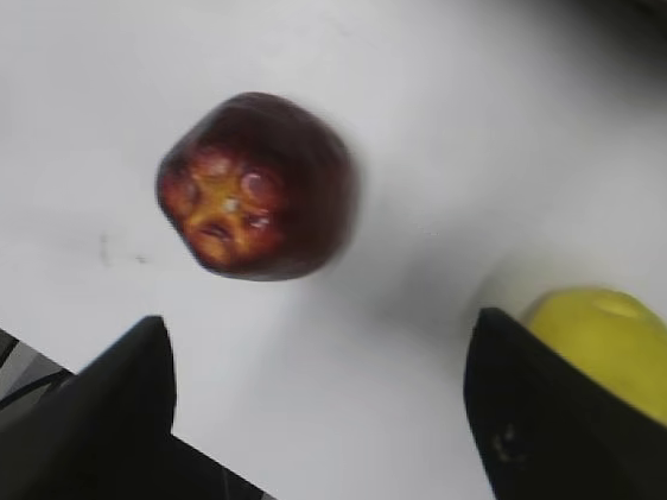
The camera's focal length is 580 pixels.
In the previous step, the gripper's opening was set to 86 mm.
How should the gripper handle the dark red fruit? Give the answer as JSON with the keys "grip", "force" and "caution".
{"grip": "close the fingers on opposite sides of the fruit", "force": "gentle but firm", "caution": "avoid squeezing hard enough to bruise it"}
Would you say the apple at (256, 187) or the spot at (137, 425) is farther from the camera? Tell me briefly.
The apple at (256, 187) is deeper.
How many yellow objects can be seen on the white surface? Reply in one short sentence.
There is one yellow object.
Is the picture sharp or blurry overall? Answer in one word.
Blurry
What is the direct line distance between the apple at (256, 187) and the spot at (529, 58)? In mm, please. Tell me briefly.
Looks like 118 millimetres.
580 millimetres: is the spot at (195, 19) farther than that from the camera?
no
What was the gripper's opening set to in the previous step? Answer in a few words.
It was 86 mm.
